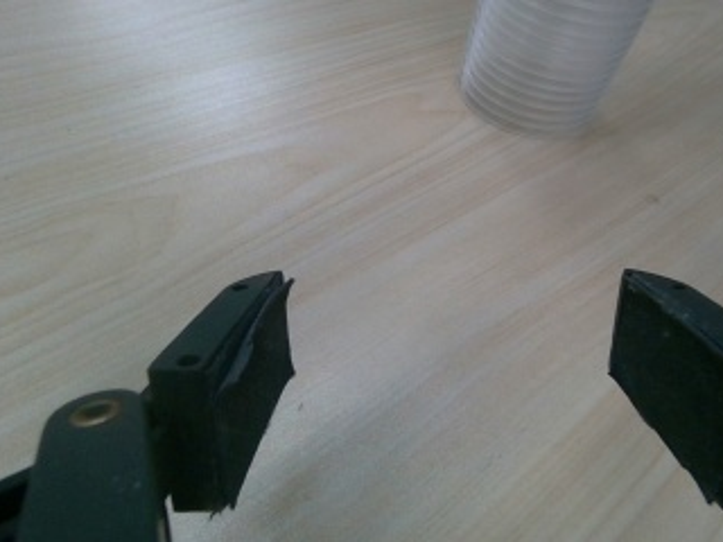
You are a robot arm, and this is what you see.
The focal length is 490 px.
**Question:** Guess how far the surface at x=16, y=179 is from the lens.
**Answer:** 0.186 meters

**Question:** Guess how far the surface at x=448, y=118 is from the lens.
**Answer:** 0.228 meters

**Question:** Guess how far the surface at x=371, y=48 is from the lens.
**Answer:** 0.257 meters

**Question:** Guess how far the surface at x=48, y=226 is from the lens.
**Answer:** 0.174 meters

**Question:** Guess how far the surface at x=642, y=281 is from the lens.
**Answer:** 0.087 meters

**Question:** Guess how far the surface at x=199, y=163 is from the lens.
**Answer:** 0.197 meters

